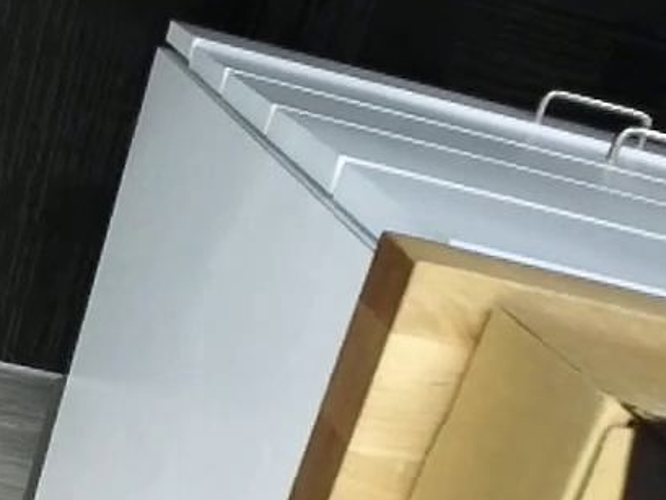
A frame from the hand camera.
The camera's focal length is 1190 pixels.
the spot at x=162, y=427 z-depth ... 30 in
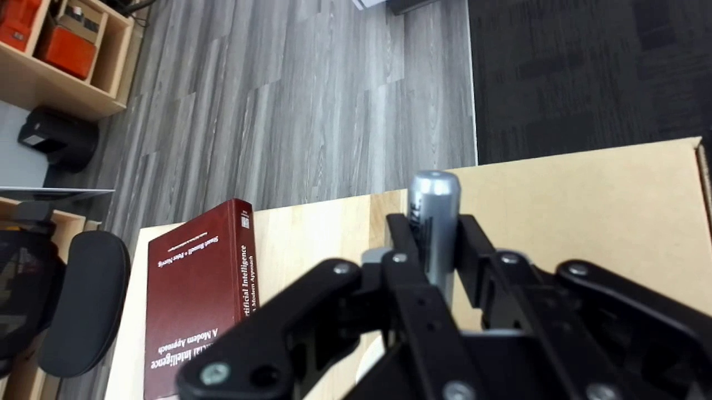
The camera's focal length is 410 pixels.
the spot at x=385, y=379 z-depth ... 3 in
